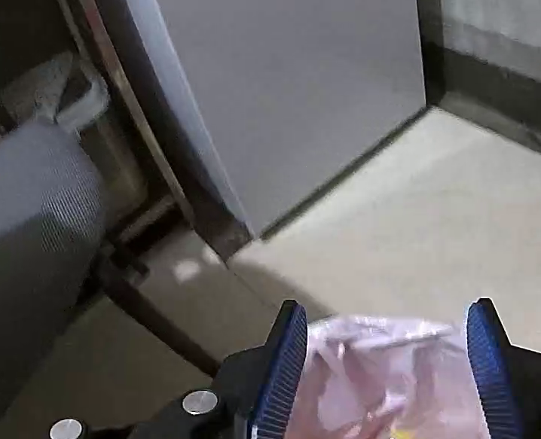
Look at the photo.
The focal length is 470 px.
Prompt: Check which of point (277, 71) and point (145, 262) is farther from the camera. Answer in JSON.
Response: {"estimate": "point (145, 262)"}

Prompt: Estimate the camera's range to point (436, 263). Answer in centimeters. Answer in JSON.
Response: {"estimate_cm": 75.4}

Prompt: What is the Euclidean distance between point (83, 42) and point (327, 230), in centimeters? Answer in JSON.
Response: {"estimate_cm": 69.7}

